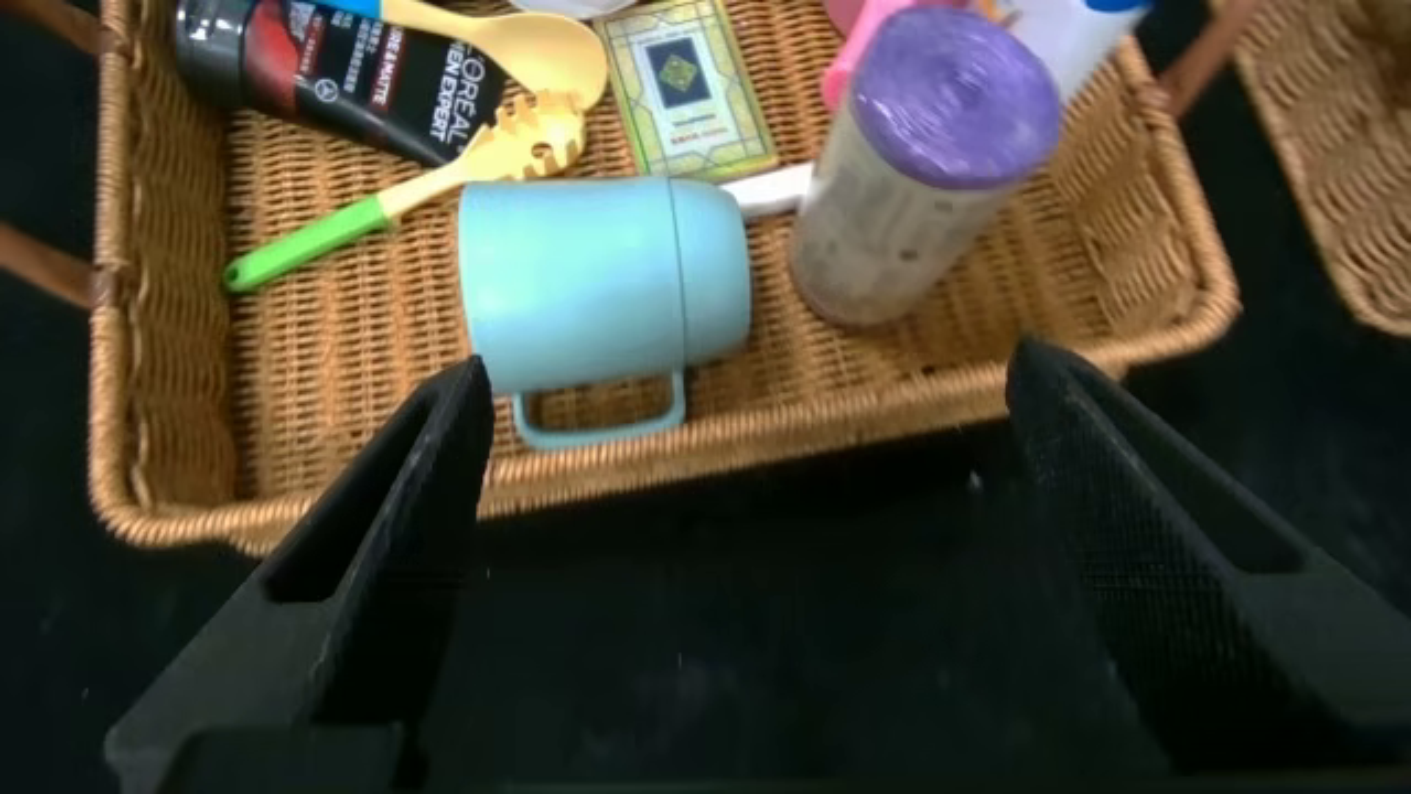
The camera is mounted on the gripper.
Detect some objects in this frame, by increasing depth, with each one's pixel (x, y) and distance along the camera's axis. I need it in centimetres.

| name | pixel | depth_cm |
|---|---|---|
| purple lid container | [946, 98] | 20.8 |
| light blue mug | [565, 283] | 23.7 |
| wicker basket | [214, 415] | 28.8 |
| wicker basket | [1328, 87] | 31.4 |
| white plastic handle | [781, 190] | 31.7 |
| black bottle | [417, 95] | 31.9 |
| yellow spoon | [545, 137] | 32.6 |
| yellow spoon | [561, 54] | 33.0 |
| green yellow card box | [688, 106] | 34.3 |

